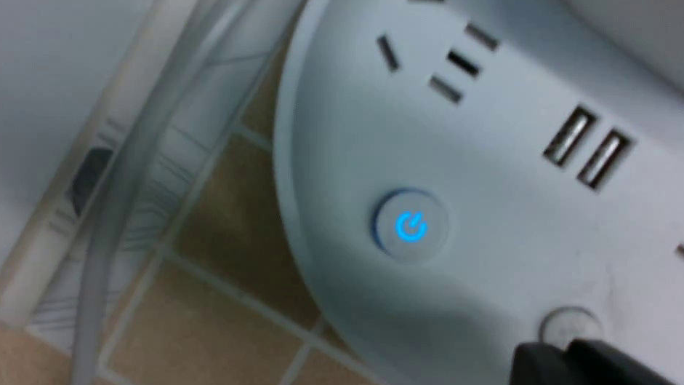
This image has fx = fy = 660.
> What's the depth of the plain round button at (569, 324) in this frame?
Approximately 14.3 centimetres.
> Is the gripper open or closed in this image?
This cannot be determined, because too little of the gripper is clearly visible.
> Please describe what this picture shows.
The picture shows a pale, rounded power strip with socket slots, USB-style ports and a blue-lit power button above a brown tiled surface, with a grey tube or cable at the left and a dark object at the lower right edge.
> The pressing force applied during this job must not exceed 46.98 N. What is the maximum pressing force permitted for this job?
46.98 N
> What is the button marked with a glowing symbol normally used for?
Switching power on or off
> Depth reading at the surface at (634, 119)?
Approximately 14.1 centimetres.
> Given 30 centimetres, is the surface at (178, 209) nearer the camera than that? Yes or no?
Yes.
